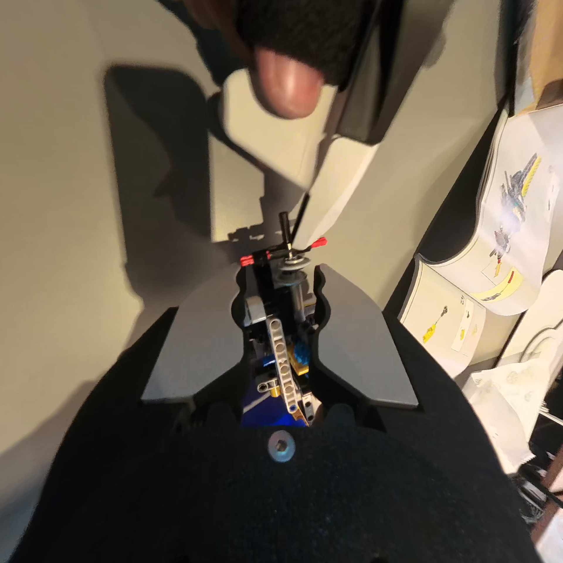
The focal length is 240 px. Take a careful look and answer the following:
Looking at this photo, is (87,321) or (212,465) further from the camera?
(87,321)

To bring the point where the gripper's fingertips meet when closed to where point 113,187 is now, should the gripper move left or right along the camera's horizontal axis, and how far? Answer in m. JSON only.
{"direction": "left", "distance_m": 0.088}

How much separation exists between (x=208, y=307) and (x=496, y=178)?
0.247m

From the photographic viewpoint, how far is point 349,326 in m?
0.086

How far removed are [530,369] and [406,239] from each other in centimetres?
29.0

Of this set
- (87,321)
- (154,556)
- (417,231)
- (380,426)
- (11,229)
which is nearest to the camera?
(154,556)

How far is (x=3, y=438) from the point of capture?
0.137 metres

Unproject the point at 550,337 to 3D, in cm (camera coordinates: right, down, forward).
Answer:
(37.5, 7.7, 32.9)

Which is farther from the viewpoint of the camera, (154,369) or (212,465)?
(154,369)

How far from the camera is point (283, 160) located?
3.69 inches

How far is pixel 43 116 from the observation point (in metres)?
0.109

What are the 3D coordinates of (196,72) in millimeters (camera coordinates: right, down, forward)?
(-45, -110, 125)

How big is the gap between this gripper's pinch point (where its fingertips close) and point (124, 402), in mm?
101

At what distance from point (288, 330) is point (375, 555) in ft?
0.336

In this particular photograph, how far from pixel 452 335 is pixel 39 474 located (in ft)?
1.118

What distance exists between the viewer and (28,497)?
0.494 feet

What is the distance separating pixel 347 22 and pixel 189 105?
0.094 metres

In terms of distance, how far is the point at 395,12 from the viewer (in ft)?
0.202

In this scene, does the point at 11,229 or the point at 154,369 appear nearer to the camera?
the point at 154,369

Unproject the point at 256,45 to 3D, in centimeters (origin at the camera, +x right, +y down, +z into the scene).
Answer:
(-0.7, -6.8, 6.8)

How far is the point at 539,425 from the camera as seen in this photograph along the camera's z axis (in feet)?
3.685

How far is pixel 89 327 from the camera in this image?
138mm

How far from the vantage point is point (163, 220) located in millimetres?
137

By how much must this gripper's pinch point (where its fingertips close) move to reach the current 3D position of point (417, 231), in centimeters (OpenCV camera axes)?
(11.9, -3.5, 6.3)

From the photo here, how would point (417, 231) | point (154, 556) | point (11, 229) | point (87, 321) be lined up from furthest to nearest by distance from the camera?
point (417, 231) → point (87, 321) → point (11, 229) → point (154, 556)

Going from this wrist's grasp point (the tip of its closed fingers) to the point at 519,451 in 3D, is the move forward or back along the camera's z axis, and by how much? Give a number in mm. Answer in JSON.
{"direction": "forward", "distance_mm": 106}

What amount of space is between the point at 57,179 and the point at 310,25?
0.131 m
